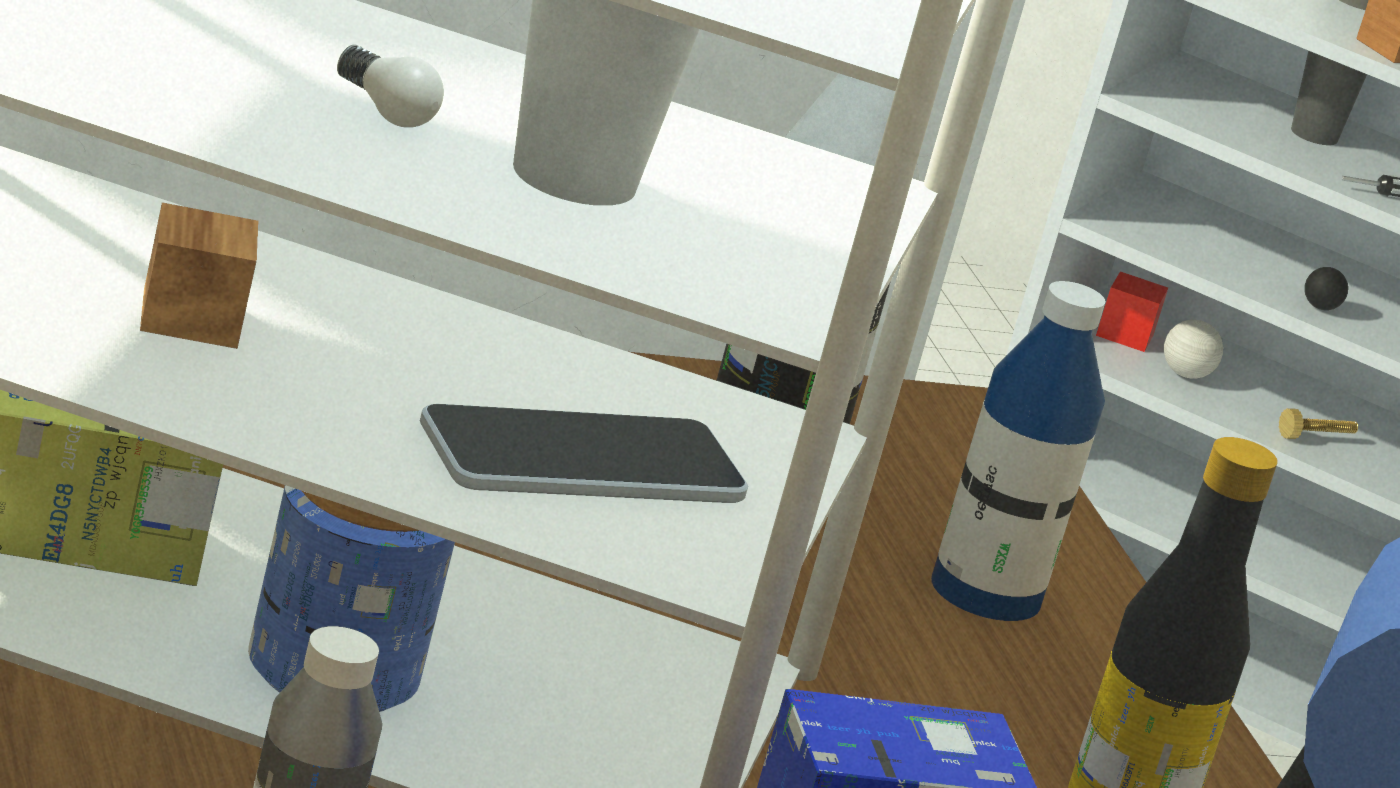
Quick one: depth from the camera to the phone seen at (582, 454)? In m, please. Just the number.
2.00

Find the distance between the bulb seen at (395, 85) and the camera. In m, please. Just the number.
1.96

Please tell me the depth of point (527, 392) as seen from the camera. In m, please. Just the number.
2.07

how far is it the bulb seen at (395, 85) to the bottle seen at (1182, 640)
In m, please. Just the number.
0.44

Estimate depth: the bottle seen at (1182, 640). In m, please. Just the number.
1.99

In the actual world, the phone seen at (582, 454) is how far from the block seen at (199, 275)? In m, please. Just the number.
0.20

